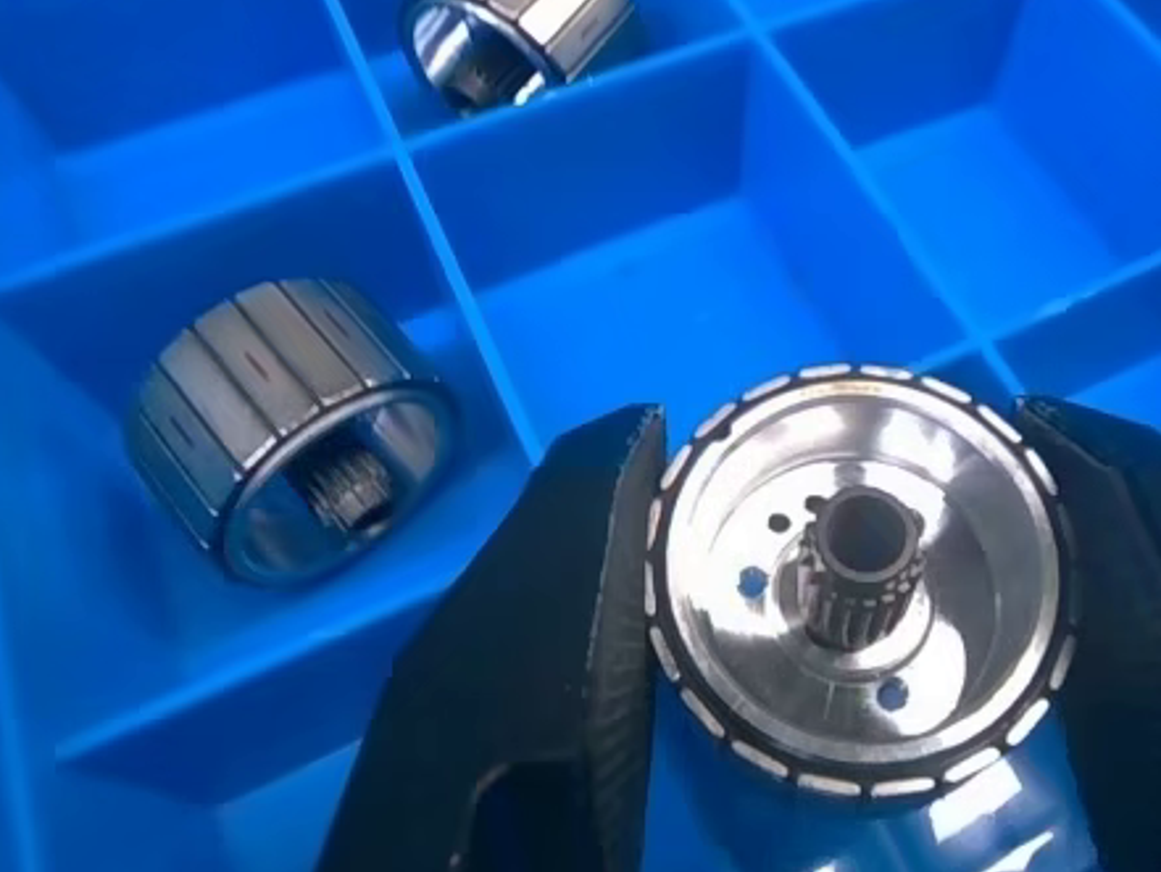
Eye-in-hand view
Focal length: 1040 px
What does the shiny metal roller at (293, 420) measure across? 3.3 centimetres
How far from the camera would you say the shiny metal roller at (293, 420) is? 11.6 centimetres
